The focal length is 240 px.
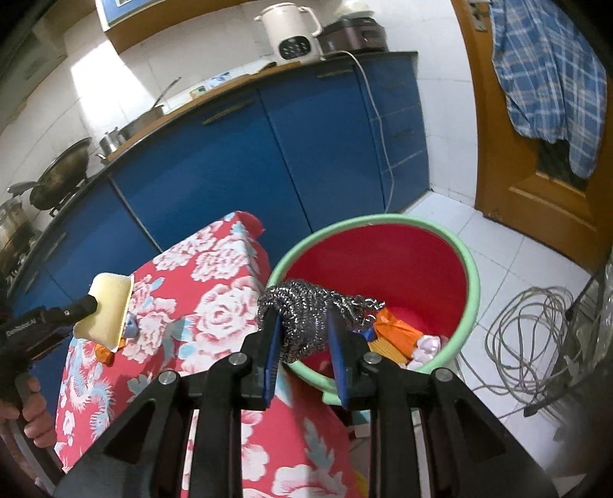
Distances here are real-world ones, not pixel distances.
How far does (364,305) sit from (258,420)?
13.0cm

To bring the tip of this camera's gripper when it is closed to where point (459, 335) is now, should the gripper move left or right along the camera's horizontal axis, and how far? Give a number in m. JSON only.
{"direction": "right", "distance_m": 0.134}

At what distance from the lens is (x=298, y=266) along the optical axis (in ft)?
1.066

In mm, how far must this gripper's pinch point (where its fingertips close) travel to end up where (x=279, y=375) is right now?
96

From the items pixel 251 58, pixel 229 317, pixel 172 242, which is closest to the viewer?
pixel 229 317

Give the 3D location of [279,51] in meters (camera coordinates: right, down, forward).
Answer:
(-0.091, -0.715, 0.602)

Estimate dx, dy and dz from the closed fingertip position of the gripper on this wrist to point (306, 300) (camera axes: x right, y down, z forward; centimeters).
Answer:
(0.0, -1.2, -0.6)

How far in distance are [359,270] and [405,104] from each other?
86.7 centimetres

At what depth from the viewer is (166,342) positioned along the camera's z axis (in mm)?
254

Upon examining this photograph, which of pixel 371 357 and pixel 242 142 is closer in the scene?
pixel 371 357

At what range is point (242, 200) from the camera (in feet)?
2.196

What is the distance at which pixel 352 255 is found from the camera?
0.362 meters

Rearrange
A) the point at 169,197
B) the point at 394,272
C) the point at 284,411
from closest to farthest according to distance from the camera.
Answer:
the point at 284,411 < the point at 394,272 < the point at 169,197

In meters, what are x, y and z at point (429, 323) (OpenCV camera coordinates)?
(0.226, 0.127, 0.372)

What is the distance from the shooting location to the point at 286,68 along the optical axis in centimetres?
51.4

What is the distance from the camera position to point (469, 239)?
848 millimetres

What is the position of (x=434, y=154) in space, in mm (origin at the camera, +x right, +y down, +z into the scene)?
(658, -506, 989)

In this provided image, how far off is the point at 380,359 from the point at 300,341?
0.052 metres

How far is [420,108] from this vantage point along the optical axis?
857 mm

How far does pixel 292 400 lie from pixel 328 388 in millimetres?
37

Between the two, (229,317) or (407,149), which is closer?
(229,317)

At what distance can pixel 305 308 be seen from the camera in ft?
0.395

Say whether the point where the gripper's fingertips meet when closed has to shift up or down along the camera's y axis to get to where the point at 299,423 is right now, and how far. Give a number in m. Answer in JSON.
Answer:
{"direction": "down", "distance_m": 0.100}

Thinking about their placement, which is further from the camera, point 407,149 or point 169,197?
point 407,149

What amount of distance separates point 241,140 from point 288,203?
0.258 metres

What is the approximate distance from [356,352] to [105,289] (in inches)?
9.68

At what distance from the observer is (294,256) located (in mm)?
319
